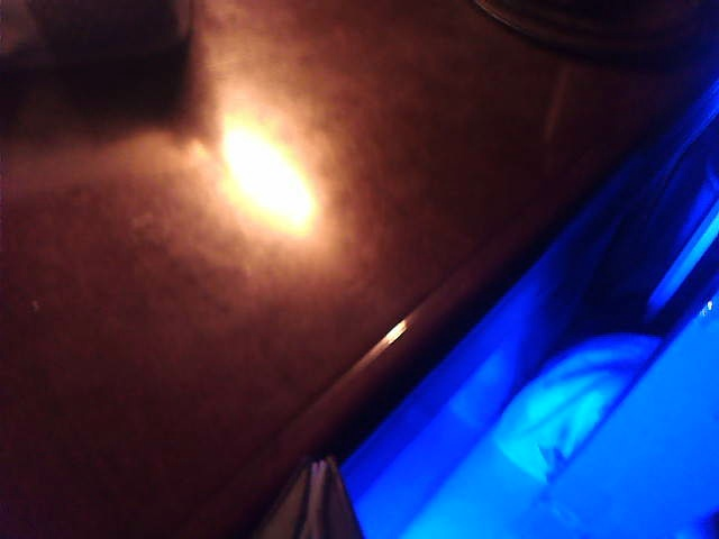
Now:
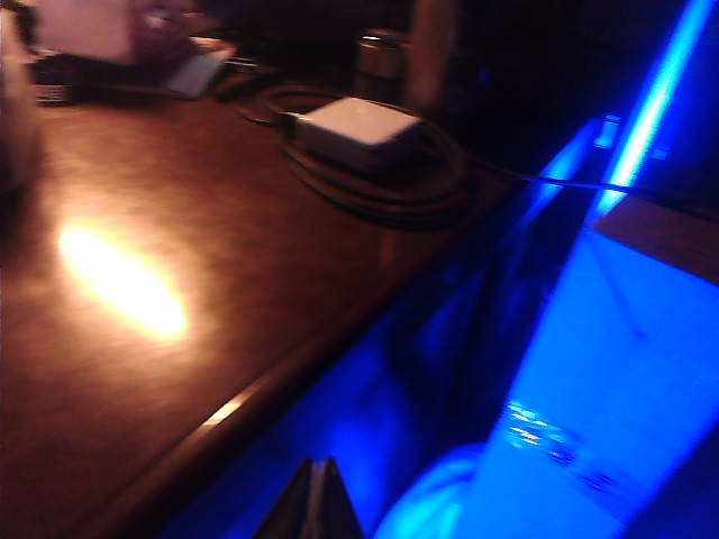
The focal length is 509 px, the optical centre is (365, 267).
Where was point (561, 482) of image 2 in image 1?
out of view
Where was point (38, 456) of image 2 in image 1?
[267, 312]
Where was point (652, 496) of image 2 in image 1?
out of view
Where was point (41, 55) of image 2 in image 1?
out of view
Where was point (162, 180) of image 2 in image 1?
[328, 24]
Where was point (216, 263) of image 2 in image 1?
[408, 113]
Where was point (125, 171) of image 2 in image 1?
[288, 17]
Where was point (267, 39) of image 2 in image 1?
out of view
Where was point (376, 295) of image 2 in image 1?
[608, 148]
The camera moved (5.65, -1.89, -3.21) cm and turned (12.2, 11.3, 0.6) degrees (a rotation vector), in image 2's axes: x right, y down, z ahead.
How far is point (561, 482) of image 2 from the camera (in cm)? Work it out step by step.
Match in image 1: out of view, so can't triangulate
Depth by eye ≈ 41.5 cm
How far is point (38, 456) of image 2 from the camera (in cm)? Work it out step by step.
Match in image 1: (267, 312)
Lens distortion: small
With the camera's turn undone = (267, 312) rotated by (-12.2, -11.3, -0.6) degrees = (151, 434)
Disparity in x = 151 - 38 = 113 px
Pixels from centre = 151 - 365 = -214 px
Depth = (focal length · move right - pixels from centre · move ahead) / disparity = (509 · 5.65 - (-214) · (-3.21)) / 113 = (2875.85 - 686.94) / 113 = 2188.91 / 113 = 19.4 cm
